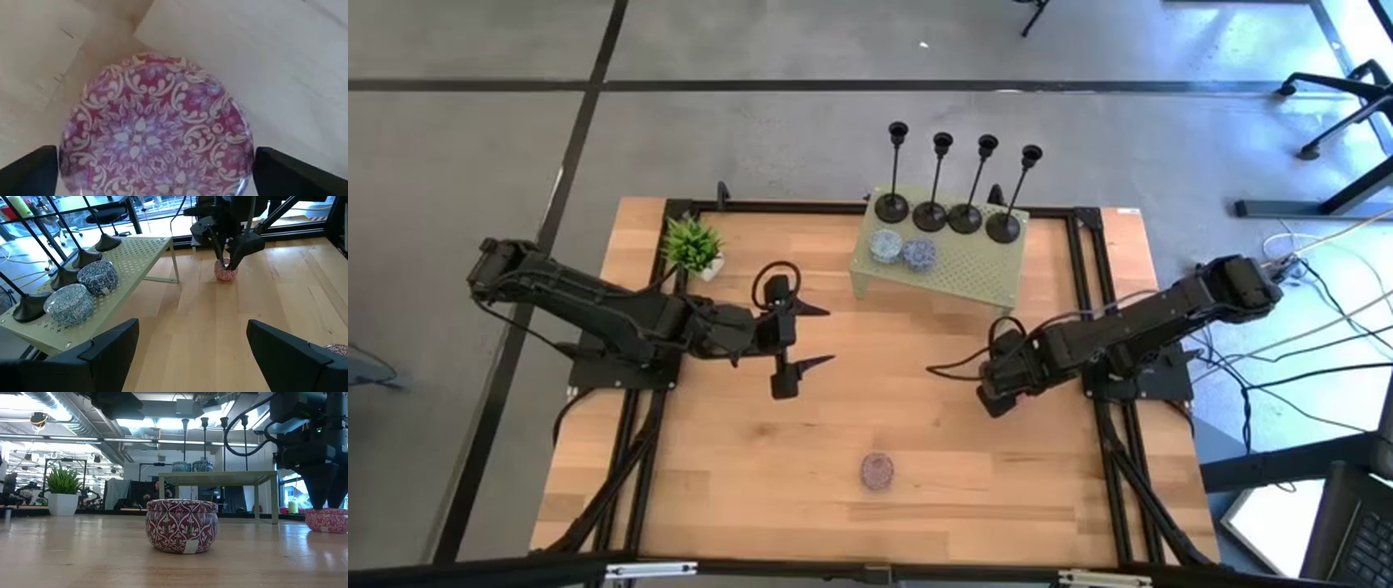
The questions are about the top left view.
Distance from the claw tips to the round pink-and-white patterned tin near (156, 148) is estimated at 1.4 cm.
